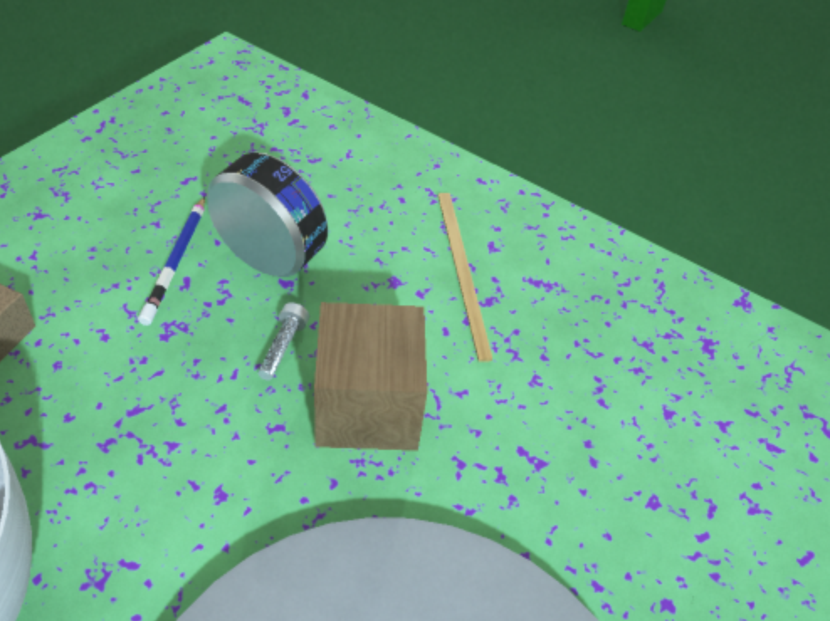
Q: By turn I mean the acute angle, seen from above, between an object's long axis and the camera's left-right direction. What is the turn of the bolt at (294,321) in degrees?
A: 74 degrees
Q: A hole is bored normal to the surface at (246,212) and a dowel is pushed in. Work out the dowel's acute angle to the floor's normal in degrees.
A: 90 degrees
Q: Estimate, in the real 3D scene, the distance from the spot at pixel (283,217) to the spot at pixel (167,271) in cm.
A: 10.4 cm
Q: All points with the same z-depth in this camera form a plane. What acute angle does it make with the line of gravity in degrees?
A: 50 degrees
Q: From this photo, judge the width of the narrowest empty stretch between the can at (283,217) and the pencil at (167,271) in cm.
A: 2.7 cm
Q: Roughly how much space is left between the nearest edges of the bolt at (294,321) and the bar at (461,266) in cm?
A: 10.9 cm
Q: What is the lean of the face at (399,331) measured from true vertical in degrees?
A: 90 degrees
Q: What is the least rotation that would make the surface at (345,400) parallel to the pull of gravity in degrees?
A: 0 degrees
